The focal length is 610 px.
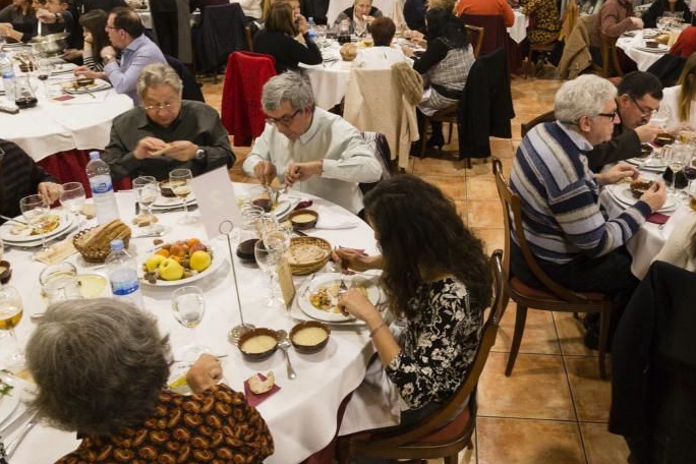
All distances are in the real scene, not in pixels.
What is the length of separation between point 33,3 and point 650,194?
6385 millimetres

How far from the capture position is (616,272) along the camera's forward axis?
2.57m

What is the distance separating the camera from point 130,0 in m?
8.03

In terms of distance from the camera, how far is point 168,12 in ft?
24.0

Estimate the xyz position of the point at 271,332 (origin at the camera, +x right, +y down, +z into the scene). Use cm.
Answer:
(-22, 29, 182)

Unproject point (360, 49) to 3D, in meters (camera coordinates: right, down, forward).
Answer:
(0.12, -1.62, 5.35)

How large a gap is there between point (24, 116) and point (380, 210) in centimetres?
306

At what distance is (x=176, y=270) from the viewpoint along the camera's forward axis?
208cm

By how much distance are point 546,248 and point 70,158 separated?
2852 mm

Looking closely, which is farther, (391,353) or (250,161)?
(250,161)

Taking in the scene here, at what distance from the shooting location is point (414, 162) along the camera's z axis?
5.51m

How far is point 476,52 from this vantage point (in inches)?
226

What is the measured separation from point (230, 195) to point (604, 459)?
6.13 feet

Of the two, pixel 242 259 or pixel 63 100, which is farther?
pixel 63 100

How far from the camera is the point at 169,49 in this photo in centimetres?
767

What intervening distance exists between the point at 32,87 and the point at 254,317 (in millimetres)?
3510

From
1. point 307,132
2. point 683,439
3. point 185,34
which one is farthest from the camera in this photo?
point 185,34

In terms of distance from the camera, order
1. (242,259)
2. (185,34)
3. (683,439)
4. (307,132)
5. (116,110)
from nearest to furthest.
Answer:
(683,439) → (242,259) → (307,132) → (116,110) → (185,34)

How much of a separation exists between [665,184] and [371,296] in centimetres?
154

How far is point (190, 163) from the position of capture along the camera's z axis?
316 centimetres

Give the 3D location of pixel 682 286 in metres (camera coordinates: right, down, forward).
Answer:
(1.00, 0.16, 1.80)

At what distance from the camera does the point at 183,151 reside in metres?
2.97

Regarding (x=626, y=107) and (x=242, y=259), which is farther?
(x=626, y=107)
